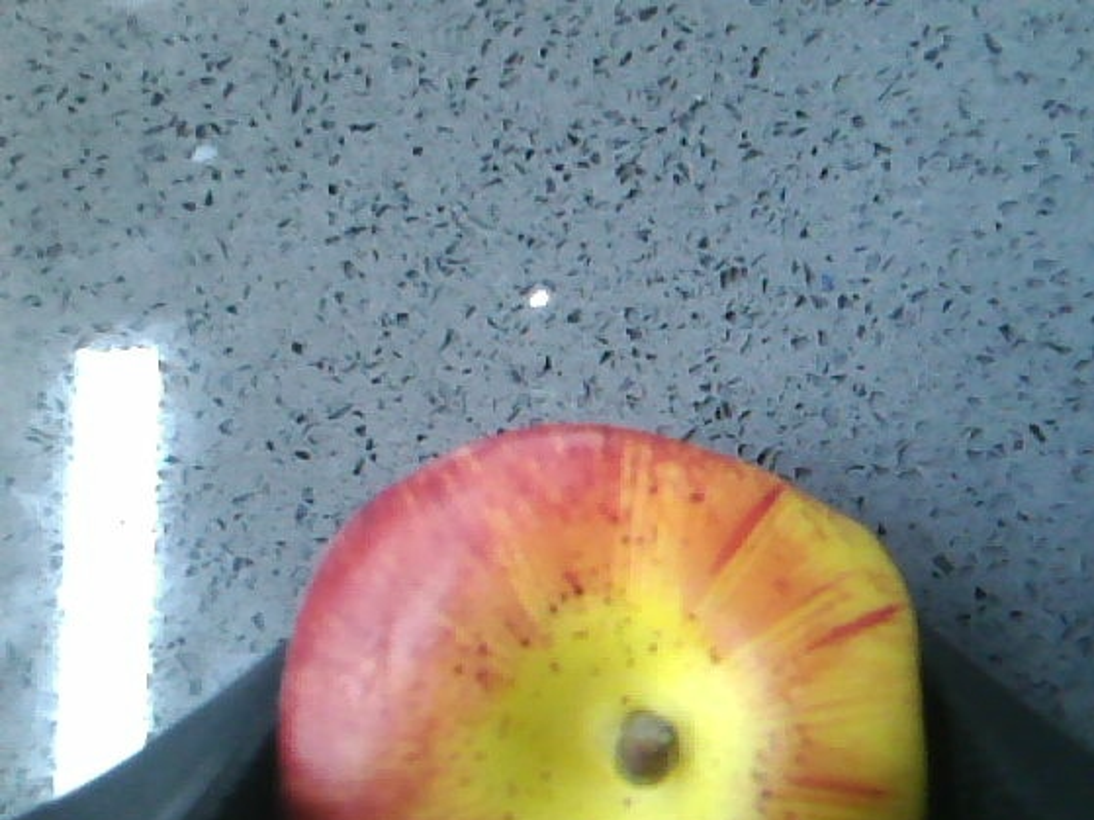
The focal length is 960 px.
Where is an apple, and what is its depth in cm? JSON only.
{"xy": [588, 586], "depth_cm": 8.8}
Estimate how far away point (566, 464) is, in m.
0.090
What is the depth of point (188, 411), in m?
0.160
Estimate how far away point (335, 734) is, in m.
0.087
